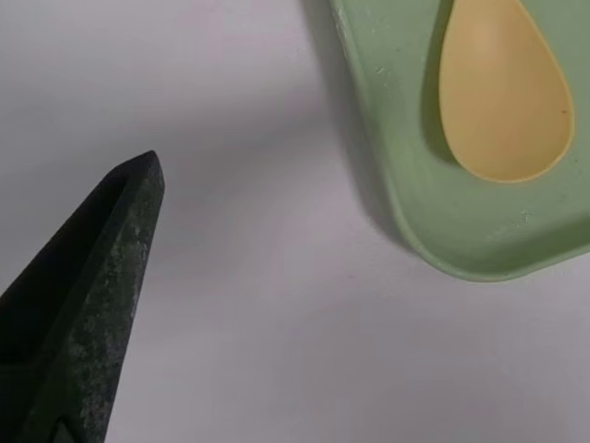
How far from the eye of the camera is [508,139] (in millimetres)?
180

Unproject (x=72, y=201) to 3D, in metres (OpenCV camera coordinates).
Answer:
(-0.066, -0.006, 0.189)

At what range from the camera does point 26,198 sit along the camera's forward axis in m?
0.188

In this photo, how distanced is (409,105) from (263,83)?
45mm

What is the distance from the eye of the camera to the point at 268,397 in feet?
0.682

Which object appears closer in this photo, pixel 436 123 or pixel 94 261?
pixel 94 261

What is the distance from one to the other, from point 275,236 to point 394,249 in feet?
0.127

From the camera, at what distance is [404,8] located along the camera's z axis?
0.583 ft

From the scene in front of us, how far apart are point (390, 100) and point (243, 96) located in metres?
0.044

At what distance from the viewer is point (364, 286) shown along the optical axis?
201 millimetres

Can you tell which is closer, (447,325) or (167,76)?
(167,76)

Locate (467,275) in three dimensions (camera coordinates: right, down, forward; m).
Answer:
(0.055, 0.017, 0.192)

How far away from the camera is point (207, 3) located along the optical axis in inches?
6.99

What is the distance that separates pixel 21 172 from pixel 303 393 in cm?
11.2

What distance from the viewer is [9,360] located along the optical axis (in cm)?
7.7

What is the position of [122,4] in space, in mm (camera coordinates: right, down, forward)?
(-49, -62, 176)

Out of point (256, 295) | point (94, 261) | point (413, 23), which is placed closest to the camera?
point (94, 261)

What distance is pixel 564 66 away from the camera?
0.185 metres

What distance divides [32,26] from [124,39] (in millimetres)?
25

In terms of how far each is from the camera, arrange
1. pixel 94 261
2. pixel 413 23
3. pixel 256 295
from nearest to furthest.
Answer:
pixel 94 261, pixel 413 23, pixel 256 295

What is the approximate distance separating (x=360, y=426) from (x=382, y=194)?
8.2cm

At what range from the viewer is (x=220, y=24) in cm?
17.9

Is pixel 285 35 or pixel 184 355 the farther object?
pixel 184 355
